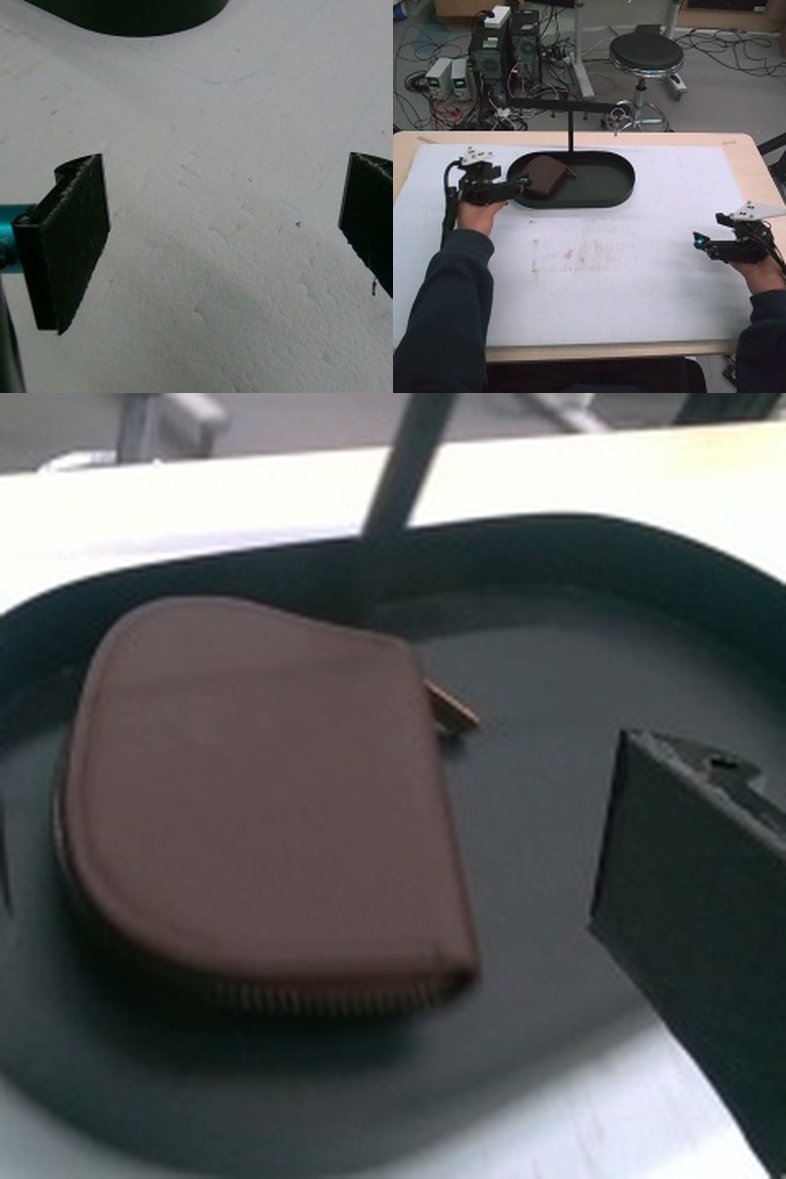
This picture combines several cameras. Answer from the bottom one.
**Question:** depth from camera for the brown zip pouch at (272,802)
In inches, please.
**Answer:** The brown zip pouch at (272,802) sits about 7 in away.

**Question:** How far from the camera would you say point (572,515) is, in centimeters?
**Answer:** 32 cm or so.

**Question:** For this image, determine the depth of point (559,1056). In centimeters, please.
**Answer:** Approximately 20 cm.

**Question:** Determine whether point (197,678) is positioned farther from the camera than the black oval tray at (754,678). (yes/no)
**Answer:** no

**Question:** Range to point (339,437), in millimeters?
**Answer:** 1866 mm.

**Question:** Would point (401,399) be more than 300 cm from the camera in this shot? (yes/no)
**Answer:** no

